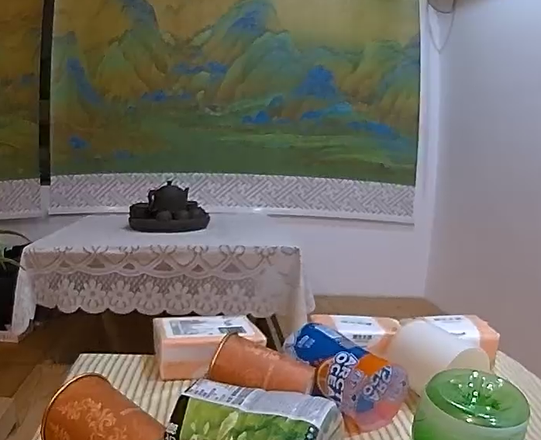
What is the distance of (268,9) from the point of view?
1.772 metres

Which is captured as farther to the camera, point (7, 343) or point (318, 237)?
point (318, 237)

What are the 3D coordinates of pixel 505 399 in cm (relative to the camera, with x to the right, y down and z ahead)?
(13.3, 9.1, 22.5)

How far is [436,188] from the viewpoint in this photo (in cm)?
194.7

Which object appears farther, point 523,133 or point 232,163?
point 232,163

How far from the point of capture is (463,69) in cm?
169.8

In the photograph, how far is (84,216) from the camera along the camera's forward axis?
1.786m

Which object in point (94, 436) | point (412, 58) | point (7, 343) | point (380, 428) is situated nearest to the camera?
point (94, 436)

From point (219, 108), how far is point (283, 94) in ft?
0.827

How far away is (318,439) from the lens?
0.819 ft

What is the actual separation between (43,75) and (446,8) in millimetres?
1628

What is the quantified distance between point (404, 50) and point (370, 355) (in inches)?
68.62

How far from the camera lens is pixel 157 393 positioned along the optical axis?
0.437 meters

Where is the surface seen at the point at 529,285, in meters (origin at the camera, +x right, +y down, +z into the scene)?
(0.790, 0.157, 1.280)

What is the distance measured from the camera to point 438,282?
1.886 m

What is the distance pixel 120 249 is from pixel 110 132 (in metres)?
0.795

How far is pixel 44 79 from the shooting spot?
5.515 feet
